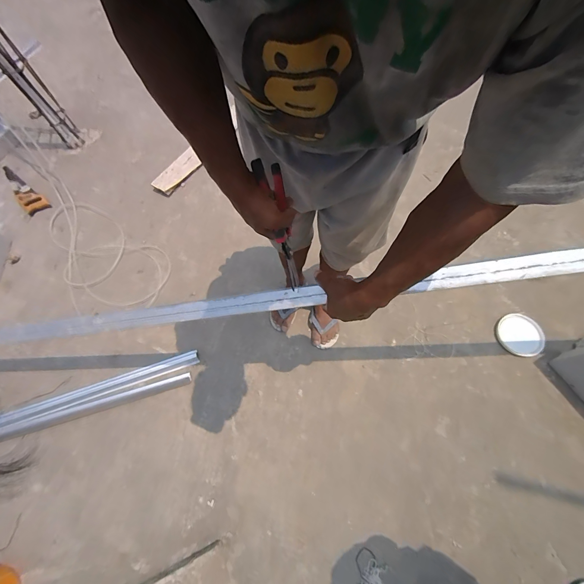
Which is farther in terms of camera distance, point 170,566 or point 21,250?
point 21,250

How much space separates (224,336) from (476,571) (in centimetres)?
100.5

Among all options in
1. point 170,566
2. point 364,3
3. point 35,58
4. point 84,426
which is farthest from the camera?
point 35,58

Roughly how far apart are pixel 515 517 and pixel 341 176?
1083 millimetres

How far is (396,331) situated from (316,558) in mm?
744

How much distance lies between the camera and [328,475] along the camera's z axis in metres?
0.888

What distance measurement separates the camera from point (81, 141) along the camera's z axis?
1.540m

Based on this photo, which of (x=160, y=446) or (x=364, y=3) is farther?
(x=160, y=446)

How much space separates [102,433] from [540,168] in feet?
4.095

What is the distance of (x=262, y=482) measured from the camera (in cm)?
90.0

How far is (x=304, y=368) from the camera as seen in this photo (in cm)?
102.6

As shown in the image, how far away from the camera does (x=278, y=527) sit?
85.5 centimetres

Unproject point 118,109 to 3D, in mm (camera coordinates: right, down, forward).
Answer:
(-984, -1034, 1651)

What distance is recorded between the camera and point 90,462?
94.6cm

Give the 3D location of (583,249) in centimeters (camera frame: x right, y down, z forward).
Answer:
(43.4, -6.3, 43.4)

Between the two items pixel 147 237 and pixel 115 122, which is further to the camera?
pixel 115 122

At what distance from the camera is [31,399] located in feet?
3.371

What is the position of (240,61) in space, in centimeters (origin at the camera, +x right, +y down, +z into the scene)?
(-4.1, -18.2, 23.0)

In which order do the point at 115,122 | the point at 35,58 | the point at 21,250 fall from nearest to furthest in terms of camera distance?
1. the point at 21,250
2. the point at 115,122
3. the point at 35,58

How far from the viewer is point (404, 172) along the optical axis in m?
0.540

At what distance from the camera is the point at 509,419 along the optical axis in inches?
38.36

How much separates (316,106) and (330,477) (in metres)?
0.963

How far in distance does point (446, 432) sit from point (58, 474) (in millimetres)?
1265
